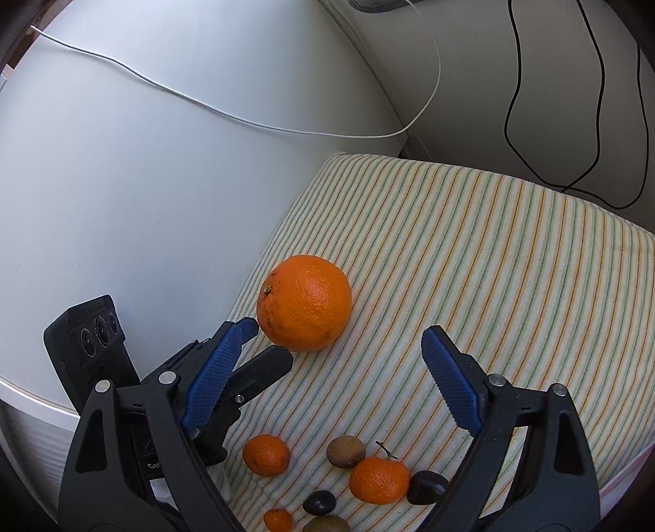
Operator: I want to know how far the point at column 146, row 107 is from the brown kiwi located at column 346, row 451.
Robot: Around 12.1 inches
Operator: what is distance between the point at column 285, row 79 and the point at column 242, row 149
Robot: Around 3.9 inches
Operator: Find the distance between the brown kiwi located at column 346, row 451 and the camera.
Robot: Around 4.7 inches
